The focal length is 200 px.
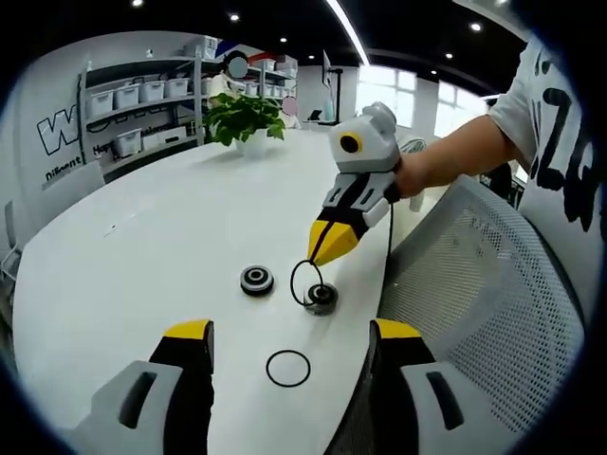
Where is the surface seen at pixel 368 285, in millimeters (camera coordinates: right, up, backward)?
(98, -78, -268)

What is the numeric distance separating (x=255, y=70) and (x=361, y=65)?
123.65 inches

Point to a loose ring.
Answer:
(267, 368)

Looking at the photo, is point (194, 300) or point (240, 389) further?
point (194, 300)

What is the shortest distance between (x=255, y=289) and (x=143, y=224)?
1.150 ft

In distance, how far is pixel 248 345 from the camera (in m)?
0.188

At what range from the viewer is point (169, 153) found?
2.175 m

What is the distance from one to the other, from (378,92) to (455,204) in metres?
5.512

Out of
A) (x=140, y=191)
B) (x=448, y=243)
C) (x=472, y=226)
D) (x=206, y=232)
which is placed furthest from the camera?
(x=140, y=191)

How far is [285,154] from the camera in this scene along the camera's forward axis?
34.21 inches

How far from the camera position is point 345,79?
4145 millimetres

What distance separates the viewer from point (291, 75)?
331.4 cm

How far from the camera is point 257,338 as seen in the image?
7.71 inches

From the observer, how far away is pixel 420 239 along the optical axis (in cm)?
27.2

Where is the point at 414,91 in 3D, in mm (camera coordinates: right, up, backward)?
(2945, 3571, -3574)

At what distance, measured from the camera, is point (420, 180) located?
0.776ft

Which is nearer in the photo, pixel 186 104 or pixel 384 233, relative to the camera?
pixel 384 233

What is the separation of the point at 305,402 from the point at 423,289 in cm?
19.5
